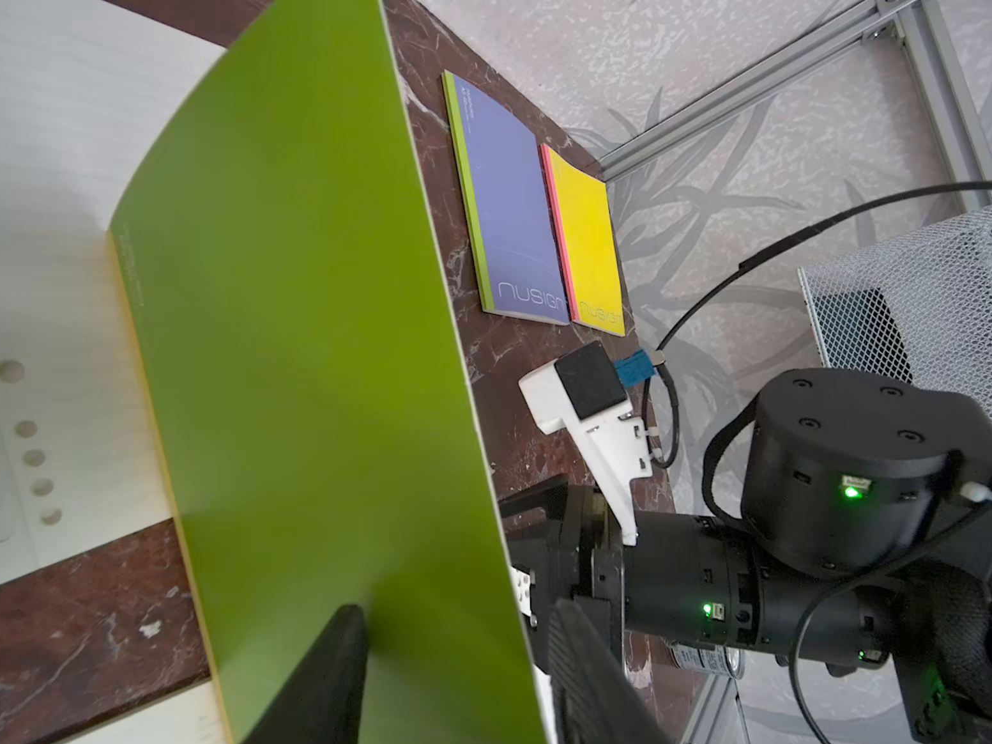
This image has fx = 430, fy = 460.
Query: Which direction along each gripper axis, and how far, to get the fingertips on the green cover at (275, 235)?
A. right: 4.3 cm, then up: 7.1 cm, then forward: 4.4 cm
B. right: 4.3 cm, then down: 7.1 cm, then forward: 4.4 cm
C. left: 4.3 cm, then down: 7.1 cm, then forward: 4.4 cm
D. left: 4.3 cm, then up: 7.1 cm, then forward: 4.4 cm
Result: D
Query: move needed by the fingertips to reach the notebook at (492, 139), gripper frame
A. left: 3.4 cm, then down: 9.6 cm, then forward: 41.0 cm
B. left: 3.4 cm, then up: 9.6 cm, then forward: 41.0 cm
C. right: 3.4 cm, then up: 9.6 cm, then forward: 41.0 cm
D. right: 3.4 cm, then down: 9.6 cm, then forward: 41.0 cm
Result: C
